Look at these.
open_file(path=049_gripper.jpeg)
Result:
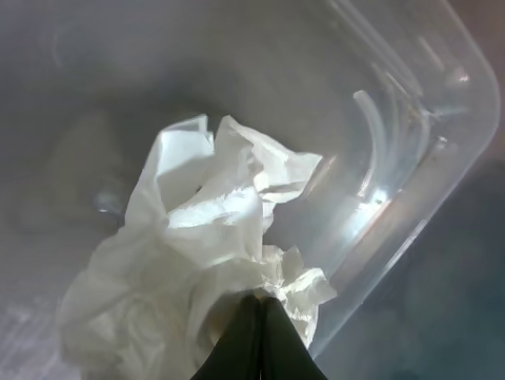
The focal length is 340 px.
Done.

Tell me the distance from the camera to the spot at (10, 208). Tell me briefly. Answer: 11.7 centimeters.
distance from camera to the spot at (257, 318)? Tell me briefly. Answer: 7.9 centimeters from the camera.
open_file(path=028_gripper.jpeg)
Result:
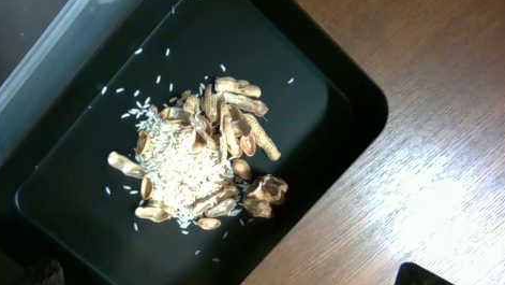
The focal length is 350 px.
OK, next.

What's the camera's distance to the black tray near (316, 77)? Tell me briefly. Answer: About 29.1 centimeters.
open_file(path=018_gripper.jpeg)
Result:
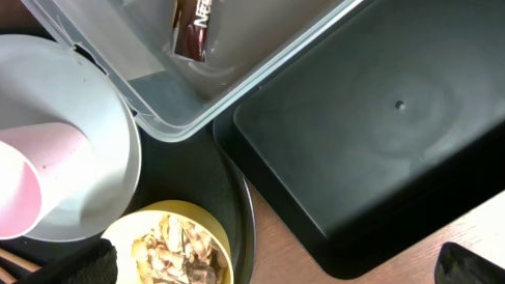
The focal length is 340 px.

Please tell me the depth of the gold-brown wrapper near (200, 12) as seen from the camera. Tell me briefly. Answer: Somewhere near 24.6 centimeters.
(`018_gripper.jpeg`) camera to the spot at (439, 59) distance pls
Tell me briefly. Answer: Depth: 26.6 centimeters.
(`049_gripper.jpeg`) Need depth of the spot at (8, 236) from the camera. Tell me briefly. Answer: That's 11.9 centimeters.
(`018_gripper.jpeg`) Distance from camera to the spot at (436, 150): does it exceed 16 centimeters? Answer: yes
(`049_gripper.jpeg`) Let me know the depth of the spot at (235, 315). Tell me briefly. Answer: It's roughly 8.0 centimeters from the lens.
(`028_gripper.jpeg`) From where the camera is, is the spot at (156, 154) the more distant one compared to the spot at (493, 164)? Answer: no
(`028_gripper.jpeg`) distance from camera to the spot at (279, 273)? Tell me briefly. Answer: It's roughly 30.9 centimeters from the lens.
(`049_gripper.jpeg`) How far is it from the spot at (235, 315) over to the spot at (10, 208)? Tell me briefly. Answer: Just about 9.0 centimeters.
